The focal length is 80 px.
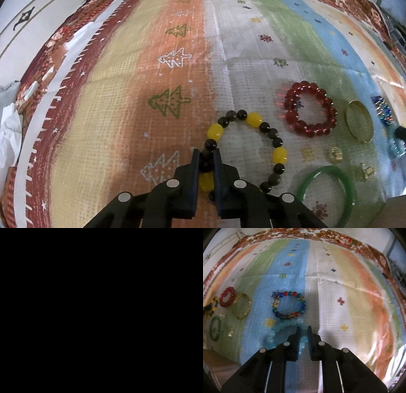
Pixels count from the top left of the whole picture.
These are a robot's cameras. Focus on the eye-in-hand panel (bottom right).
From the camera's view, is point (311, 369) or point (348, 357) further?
point (311, 369)

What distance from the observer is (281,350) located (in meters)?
0.067

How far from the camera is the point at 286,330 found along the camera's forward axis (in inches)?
4.91

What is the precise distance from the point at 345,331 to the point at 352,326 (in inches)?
0.87

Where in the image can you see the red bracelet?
(227, 298)

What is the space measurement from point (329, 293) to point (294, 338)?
12.3cm

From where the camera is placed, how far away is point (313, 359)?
65 mm

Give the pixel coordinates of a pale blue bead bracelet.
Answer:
[284,327]

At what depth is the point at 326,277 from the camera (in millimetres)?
188

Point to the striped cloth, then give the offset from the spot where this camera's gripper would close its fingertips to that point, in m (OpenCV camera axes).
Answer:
[348,303], offset (0.101, -0.051, 0.030)

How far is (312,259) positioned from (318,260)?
1.9 cm

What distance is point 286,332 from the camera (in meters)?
0.124

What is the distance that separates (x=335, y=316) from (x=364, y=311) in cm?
9.3

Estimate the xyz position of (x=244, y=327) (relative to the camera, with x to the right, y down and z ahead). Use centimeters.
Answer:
(-11.9, 3.4, 12.0)

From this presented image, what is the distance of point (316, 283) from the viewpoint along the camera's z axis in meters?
0.175

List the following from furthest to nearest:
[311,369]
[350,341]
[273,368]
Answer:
[350,341] > [311,369] > [273,368]

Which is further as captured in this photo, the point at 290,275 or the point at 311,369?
the point at 290,275

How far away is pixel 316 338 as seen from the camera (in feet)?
0.295

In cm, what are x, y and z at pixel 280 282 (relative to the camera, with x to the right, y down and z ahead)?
(-5.6, -6.5, 16.9)

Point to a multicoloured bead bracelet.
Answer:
(289,305)

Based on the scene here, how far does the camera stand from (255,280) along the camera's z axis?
0.170 meters
